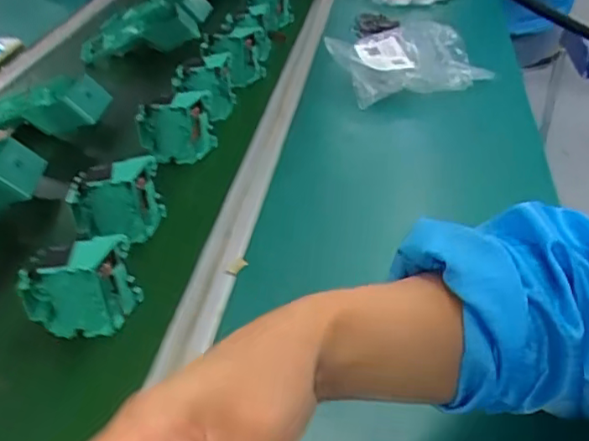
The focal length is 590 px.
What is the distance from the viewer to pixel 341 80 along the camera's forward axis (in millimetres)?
787

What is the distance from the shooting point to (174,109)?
646 mm

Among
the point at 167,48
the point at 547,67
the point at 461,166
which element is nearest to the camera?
the point at 167,48

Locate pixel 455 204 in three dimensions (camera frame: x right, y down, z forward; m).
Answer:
(0.302, -0.029, 1.117)

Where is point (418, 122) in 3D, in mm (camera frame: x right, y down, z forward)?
(171, -135, 823)

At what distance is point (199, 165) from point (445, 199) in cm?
54.3

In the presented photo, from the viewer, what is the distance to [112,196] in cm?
54.6

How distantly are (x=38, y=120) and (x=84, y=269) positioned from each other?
0.363 metres

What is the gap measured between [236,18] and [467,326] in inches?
27.28

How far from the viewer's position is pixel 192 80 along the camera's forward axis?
28.66 inches

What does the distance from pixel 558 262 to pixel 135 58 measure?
81.7 cm

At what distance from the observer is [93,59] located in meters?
1.014

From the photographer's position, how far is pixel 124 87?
1.024m

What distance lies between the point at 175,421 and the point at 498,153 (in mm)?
954

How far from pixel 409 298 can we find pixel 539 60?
1.502 metres

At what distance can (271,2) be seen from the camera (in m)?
0.969

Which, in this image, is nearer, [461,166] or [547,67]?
[461,166]

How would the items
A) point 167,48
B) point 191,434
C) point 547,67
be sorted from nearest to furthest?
point 191,434 → point 167,48 → point 547,67

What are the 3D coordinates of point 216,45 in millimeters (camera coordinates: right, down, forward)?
(-110, -244, 829)

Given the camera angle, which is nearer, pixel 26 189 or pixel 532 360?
pixel 532 360

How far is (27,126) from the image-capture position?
0.771m

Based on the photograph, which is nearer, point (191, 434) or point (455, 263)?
point (191, 434)

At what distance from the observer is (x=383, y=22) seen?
3.204 feet
